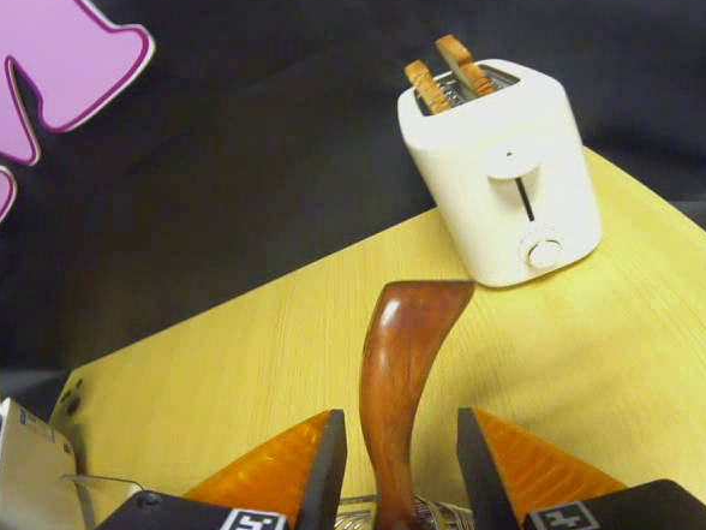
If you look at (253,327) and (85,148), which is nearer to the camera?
(85,148)

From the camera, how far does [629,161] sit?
14.82 inches

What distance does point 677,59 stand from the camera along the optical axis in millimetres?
242

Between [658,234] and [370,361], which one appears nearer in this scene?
[370,361]

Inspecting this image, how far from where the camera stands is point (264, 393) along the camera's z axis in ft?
1.204

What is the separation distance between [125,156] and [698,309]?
0.526 meters

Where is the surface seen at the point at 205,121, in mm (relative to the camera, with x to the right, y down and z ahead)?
(-151, -160, 344)

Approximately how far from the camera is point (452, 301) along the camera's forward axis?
10.9 centimetres

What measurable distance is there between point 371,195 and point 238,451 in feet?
1.160

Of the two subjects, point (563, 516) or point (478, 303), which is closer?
point (563, 516)

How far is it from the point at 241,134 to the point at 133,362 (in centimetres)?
49.5

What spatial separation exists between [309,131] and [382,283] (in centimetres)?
20.0

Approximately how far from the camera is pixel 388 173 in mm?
437

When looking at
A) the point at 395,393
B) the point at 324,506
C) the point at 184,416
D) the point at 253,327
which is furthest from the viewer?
the point at 253,327

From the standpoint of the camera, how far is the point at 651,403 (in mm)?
159

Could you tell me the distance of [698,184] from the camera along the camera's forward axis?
1.138 ft

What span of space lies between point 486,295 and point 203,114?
0.331m

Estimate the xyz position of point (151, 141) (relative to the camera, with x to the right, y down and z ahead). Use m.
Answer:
(-0.211, -0.141, 0.341)

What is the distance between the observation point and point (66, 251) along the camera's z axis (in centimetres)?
41.6

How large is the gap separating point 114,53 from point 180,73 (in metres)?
0.073

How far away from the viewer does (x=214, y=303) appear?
561 mm

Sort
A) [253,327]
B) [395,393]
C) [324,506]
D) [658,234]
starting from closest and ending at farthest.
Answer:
1. [324,506]
2. [395,393]
3. [658,234]
4. [253,327]

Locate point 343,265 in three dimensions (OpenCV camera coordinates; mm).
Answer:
(-11, 0, 485)
